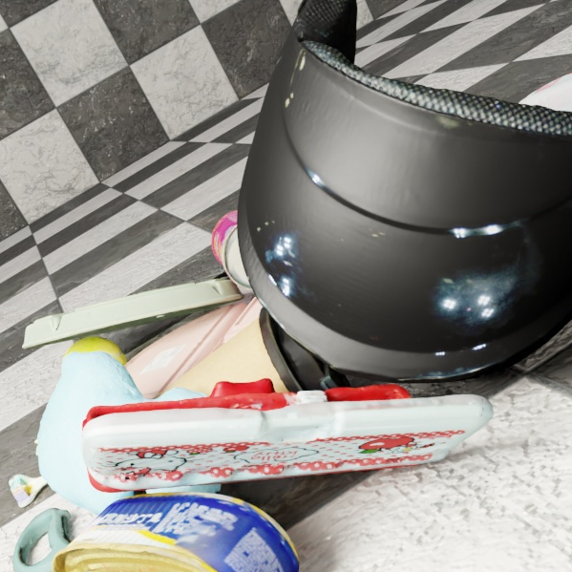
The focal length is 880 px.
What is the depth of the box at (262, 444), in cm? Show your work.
Opposite edges: (83, 447), (493, 408)
True span ≈ 22.3 cm
Span in the image = √((493 - 83)² + (447 - 408)²) = 412 px
Distance from the camera = focal length × true span / span in the image = 880 × 22.3 / 412 = 47.6 cm
